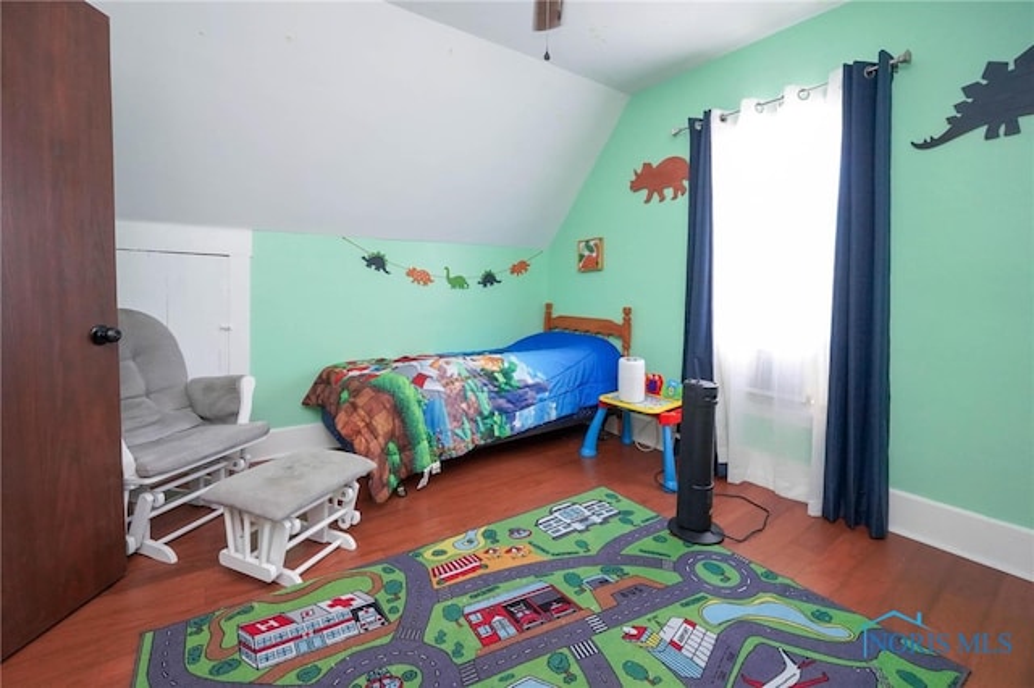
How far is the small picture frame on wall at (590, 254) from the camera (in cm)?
378.7
